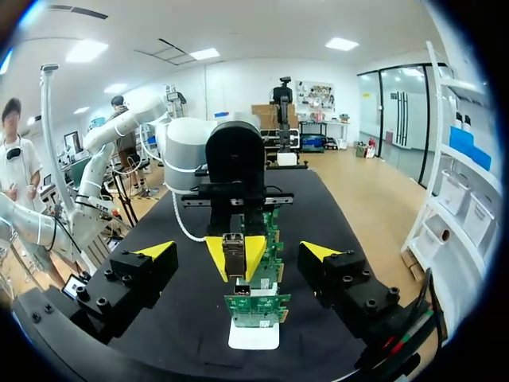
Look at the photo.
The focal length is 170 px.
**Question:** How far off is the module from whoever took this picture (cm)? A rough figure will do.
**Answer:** 11

